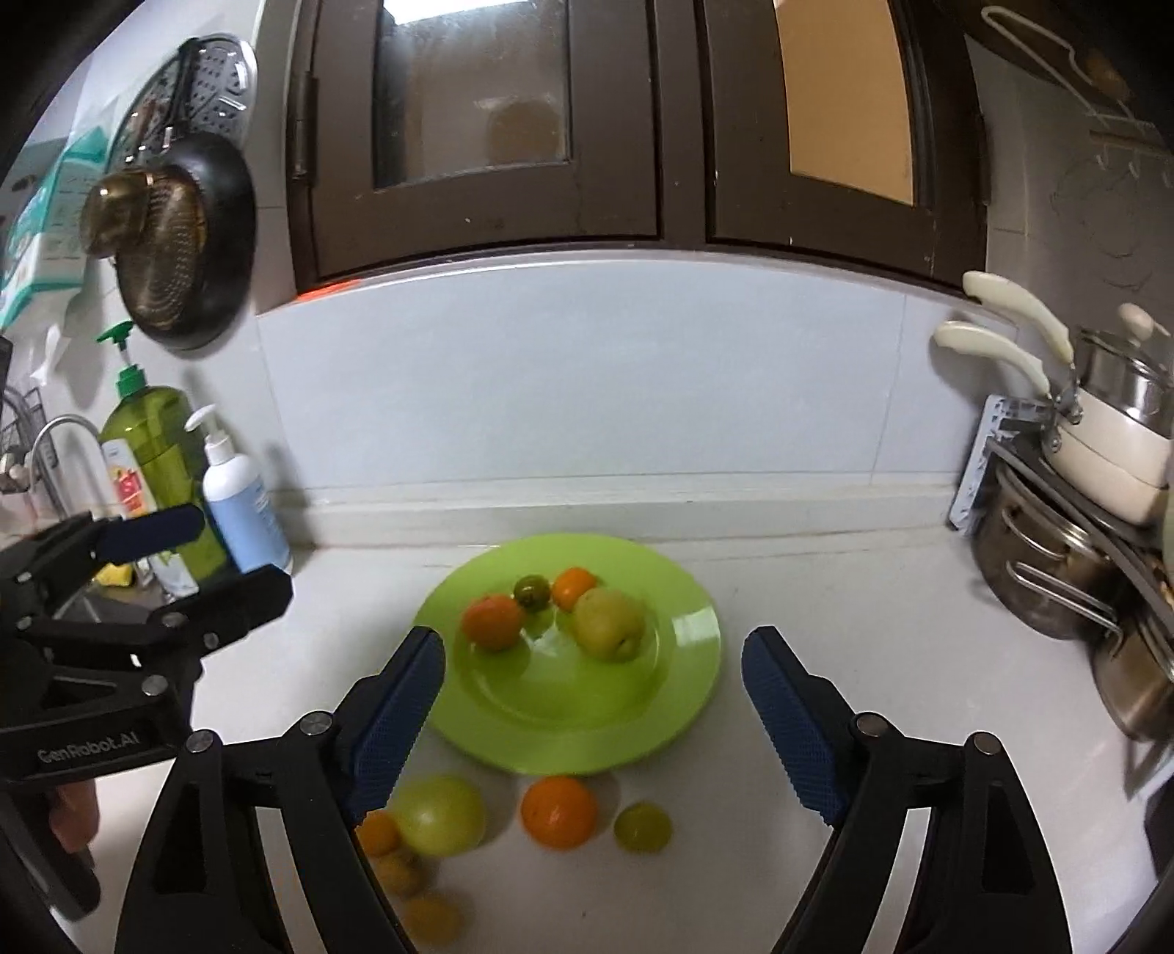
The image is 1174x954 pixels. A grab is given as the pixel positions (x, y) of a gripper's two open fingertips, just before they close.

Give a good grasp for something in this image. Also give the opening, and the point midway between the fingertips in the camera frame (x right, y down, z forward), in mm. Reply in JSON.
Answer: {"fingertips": [[497, 789], [632, 849]], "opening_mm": 82, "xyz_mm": [-16, 169, 200]}

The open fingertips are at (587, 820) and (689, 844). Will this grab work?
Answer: No

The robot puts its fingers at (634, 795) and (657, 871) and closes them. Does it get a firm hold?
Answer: Yes

